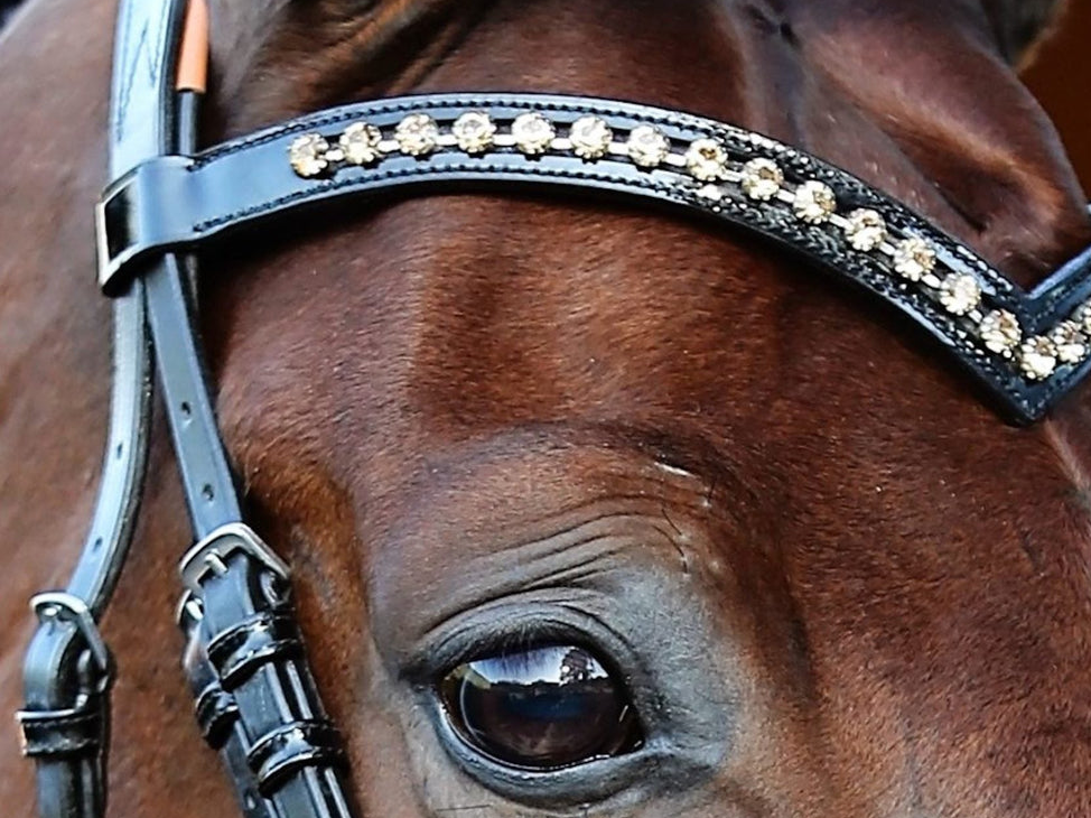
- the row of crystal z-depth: 56.8 cm.
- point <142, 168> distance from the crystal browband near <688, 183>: 12.6 cm.
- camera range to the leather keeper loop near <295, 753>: 53.3 cm.
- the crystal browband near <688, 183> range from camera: 56.7 cm.
